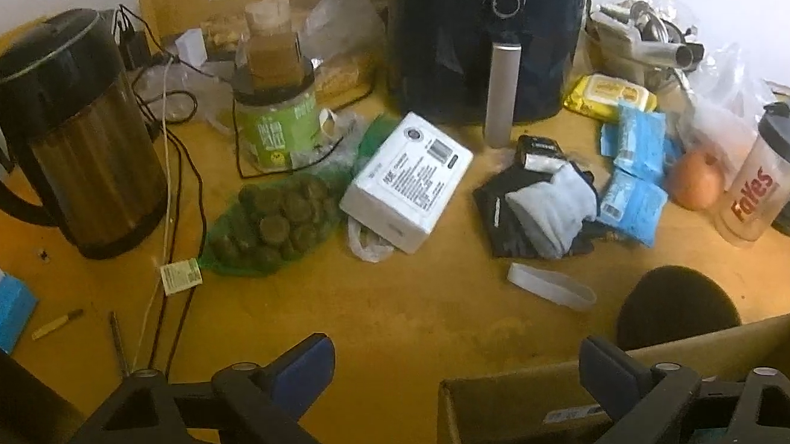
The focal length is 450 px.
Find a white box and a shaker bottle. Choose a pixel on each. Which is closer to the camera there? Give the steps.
White box: at (402, 191), depth ~ 40.4 cm
Shaker bottle: at (787, 150), depth ~ 36.7 cm
Comparison: 36.7 < 40.4
Closer: shaker bottle
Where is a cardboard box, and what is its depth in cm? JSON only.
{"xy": [536, 414], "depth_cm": 22.3}
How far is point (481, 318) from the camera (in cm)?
39.5
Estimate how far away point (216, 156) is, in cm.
50.3
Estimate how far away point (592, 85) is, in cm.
61.9
